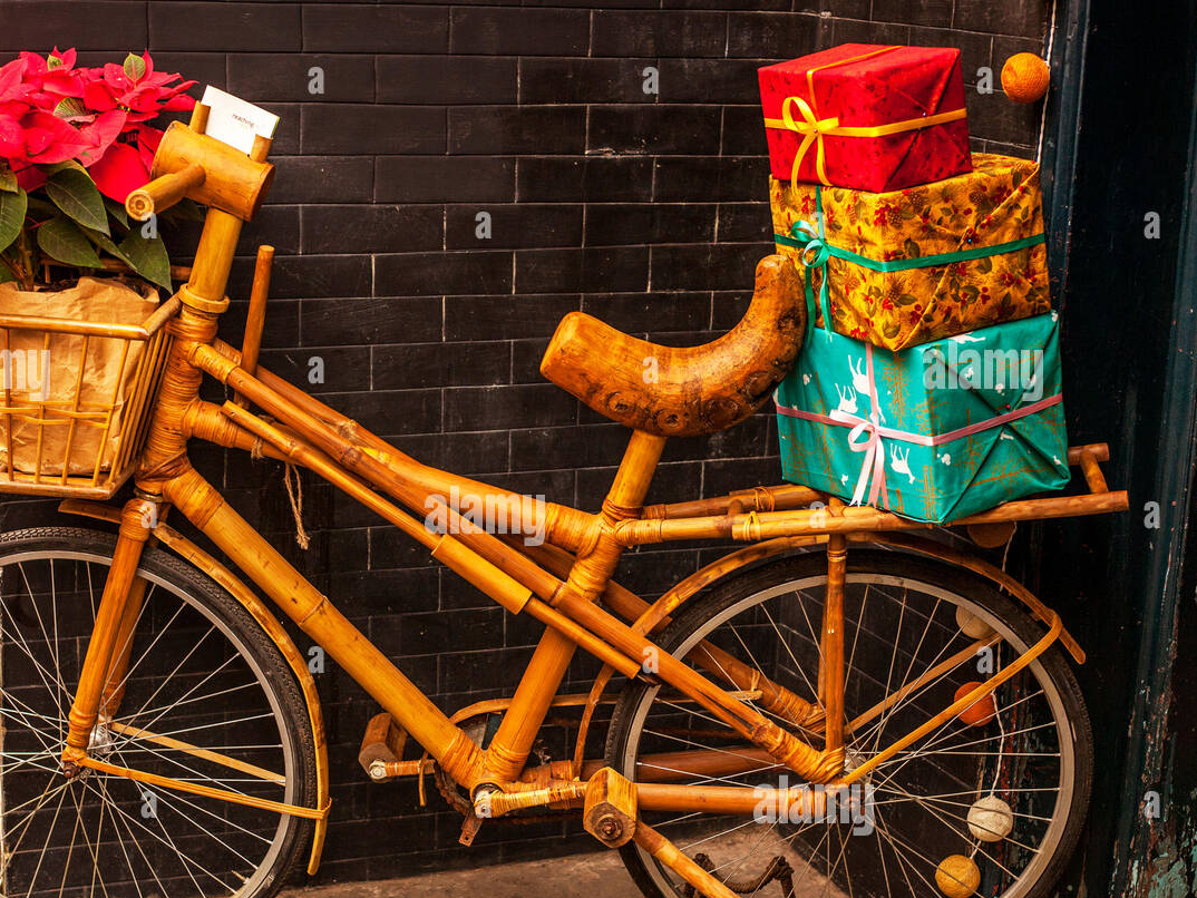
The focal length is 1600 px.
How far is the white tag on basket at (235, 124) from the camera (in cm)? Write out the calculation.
Endpoints: (201, 101), (272, 136)
Physical size ≈ 16.9 cm
Apparent size = √((272 - 201)² + (136 - 101)²) = 79 px
Distance from the camera = focal length · physical size / apparent size = 1600 · 16.9 / 79 = 342.3 cm
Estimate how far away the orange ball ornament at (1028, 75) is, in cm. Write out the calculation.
Endpoints: (1025, 51), (1025, 104)
Physical size ≈ 11.2 cm
Apparent size = 104 - 51 = 53 px
Distance from the camera = focal length · physical size / apparent size = 1600 · 11.2 / 53 = 338.1 cm
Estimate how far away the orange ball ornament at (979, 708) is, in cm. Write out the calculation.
Endpoints: (974, 680), (974, 726)
Physical size ≈ 10.5 cm
Apparent size = 726 - 680 = 46 px
Distance from the camera = focal length · physical size / apparent size = 1600 · 10.5 / 46 = 365.2 cm
